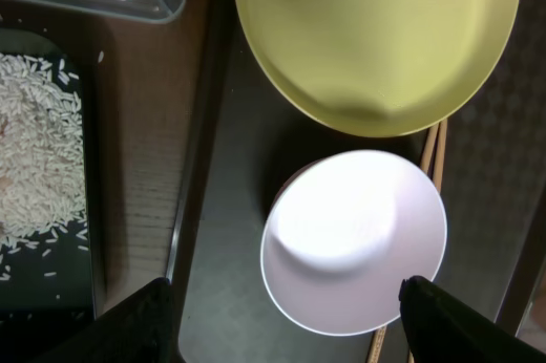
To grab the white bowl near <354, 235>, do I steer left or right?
Right.
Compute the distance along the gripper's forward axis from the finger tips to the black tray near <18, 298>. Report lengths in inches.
3.5 in.
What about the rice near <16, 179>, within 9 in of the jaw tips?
Yes.
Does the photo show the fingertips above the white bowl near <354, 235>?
No.
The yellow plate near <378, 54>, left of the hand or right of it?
Right.
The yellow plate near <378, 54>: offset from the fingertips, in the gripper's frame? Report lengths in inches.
Right 2.5 in; up 1.7 in; forward 6.8 in.
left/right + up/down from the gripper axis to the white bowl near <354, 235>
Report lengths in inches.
Right 2.0 in; down 3.2 in.
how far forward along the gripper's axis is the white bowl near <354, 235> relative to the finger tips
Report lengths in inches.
5.4 in.
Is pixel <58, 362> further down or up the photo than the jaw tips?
Down.
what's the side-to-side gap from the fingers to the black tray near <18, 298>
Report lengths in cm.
Left 17.2 cm.
